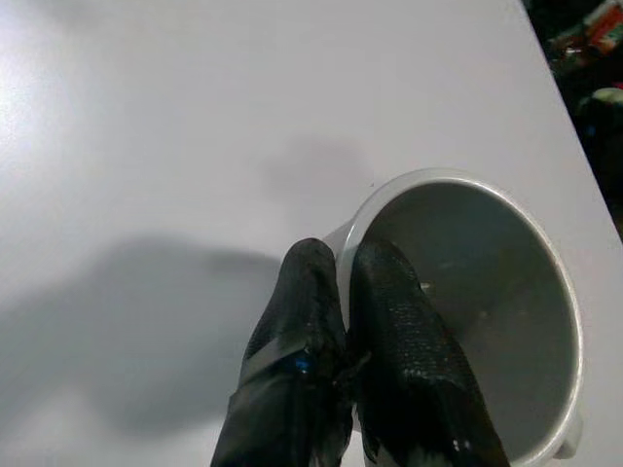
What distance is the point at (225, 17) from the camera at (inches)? 9.1 in
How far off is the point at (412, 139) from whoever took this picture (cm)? 27.2 cm
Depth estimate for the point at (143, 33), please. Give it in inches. 8.1 in
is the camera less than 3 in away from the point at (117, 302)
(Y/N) N
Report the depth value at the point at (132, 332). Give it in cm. 16.4 cm
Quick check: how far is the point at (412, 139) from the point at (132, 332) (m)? 0.207 m
